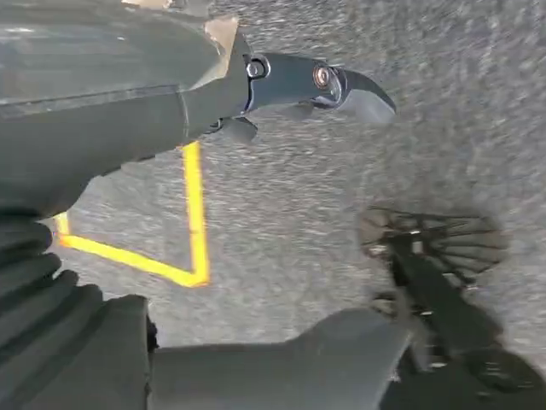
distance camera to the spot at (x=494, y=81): 40.4 cm
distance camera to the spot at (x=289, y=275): 62.6 cm
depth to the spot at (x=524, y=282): 43.3 cm
